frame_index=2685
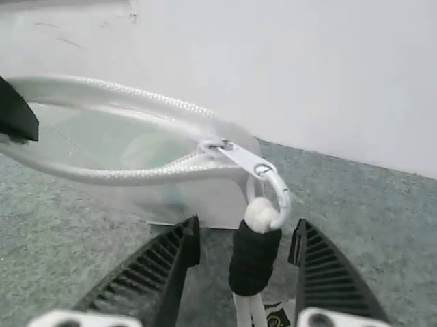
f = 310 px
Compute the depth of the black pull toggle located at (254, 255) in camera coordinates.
Maybe 0.110 metres.
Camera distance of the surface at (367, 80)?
Around 0.359 metres.
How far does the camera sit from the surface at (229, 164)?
Its depth is about 0.120 metres.
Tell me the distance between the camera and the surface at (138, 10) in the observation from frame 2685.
Maybe 0.479 metres.
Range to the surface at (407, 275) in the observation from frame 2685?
0.235 metres.
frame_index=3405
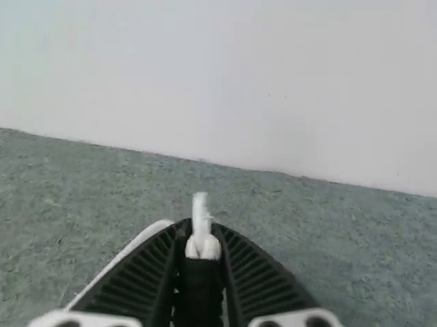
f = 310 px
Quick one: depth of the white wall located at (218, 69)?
It's roughly 0.400 metres from the lens.
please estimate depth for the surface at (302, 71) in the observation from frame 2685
Around 0.394 metres.
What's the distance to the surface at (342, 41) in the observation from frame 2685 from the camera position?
It's about 0.354 metres away.
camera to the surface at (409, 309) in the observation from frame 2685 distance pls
Looks like 0.211 metres.
